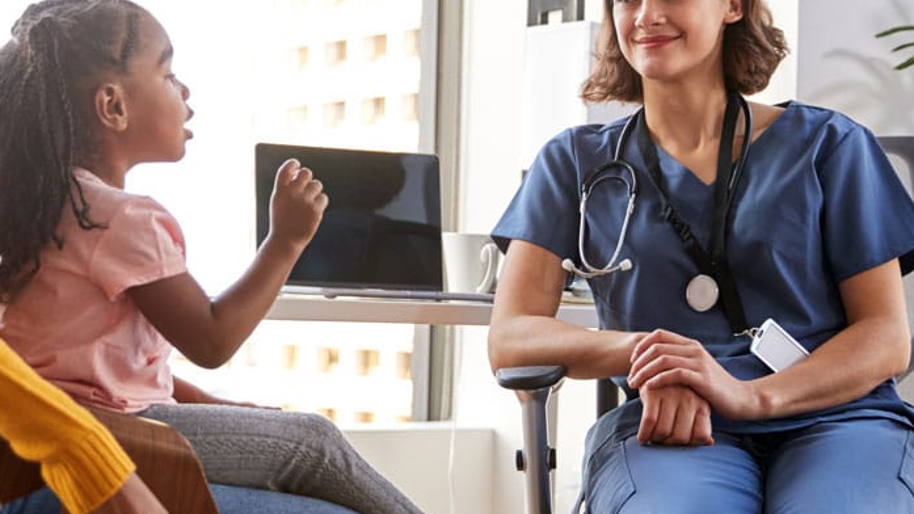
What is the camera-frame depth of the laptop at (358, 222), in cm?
279.5
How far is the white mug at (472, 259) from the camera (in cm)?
293.6
